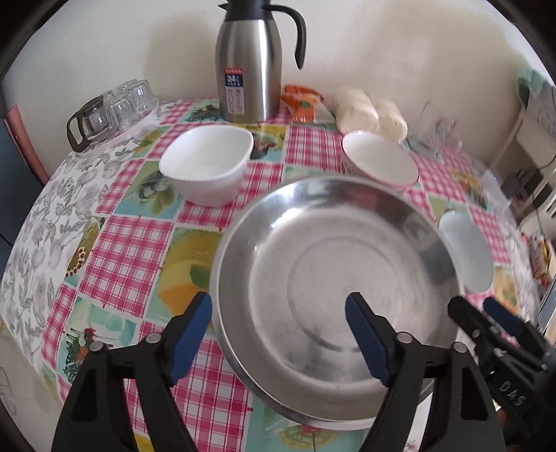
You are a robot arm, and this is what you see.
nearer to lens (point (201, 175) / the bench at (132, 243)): bench at (132, 243)
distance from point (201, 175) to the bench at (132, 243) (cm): 13.8
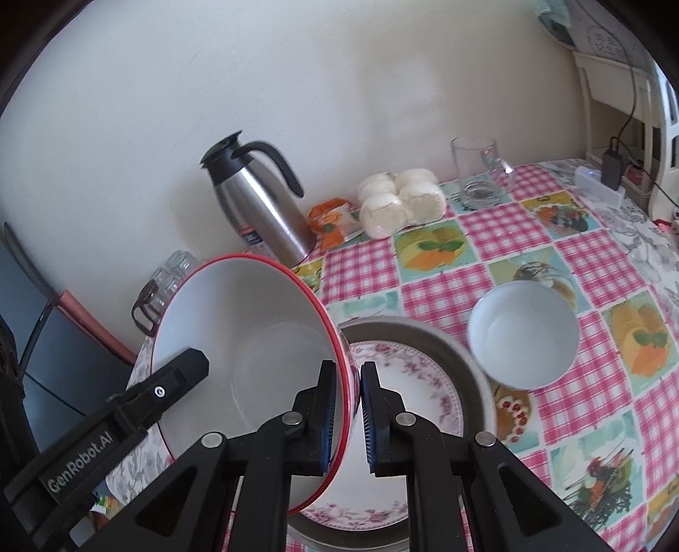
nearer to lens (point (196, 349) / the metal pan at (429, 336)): point (196, 349)
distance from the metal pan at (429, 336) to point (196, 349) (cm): 19.5
